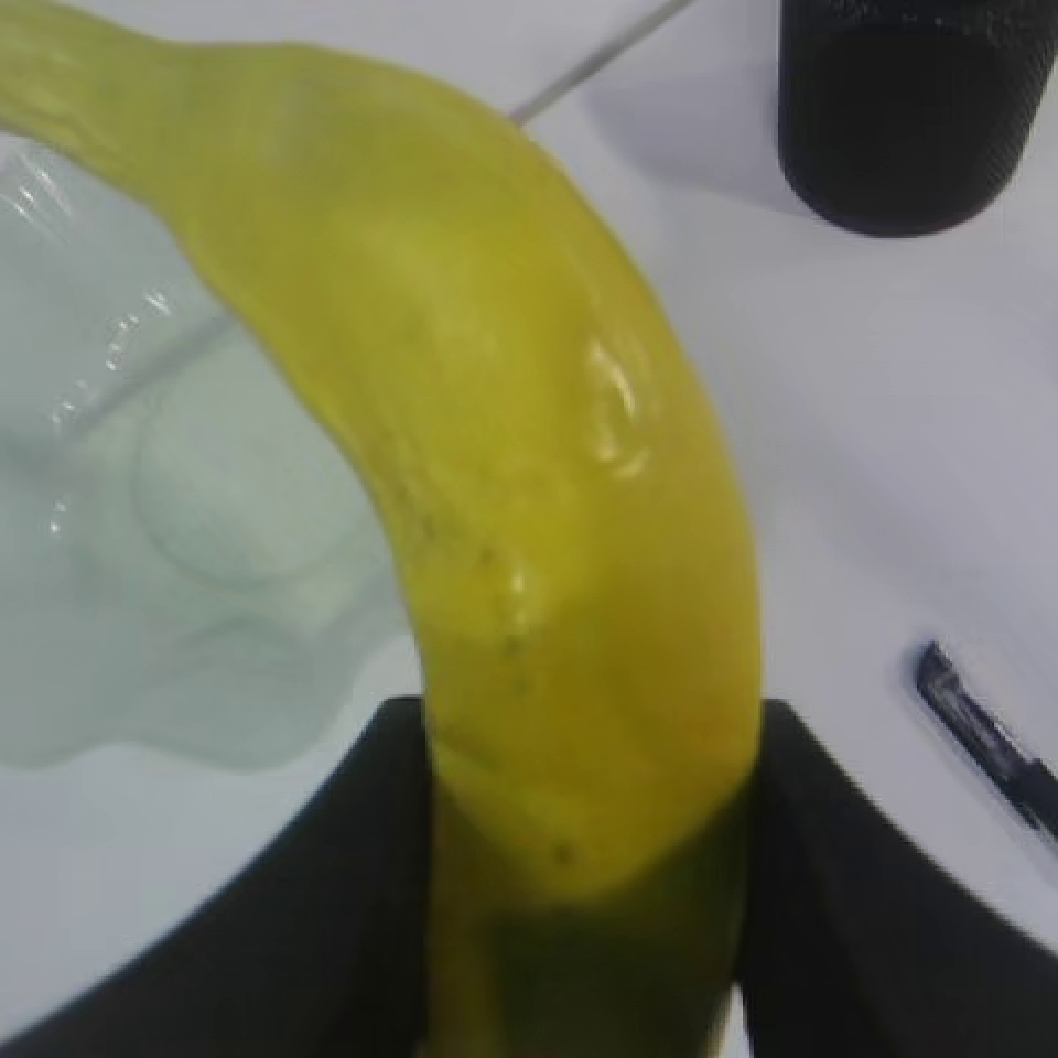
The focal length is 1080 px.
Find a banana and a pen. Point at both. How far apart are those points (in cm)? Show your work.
Banana: at (435, 287), depth ≈ 9.2 cm
Pen: at (1045, 805), depth ≈ 28.5 cm
Offset across the image ≈ 16.8 cm
Depth offset = 28.5 - 9.2 = 19.3 cm
Straight-line distance = √(offset across the image² + depth offset²) = √(16.8² + 19.3²) = 25.6 cm
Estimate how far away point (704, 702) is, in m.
0.10
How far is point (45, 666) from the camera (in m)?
0.34
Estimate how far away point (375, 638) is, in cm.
33.3
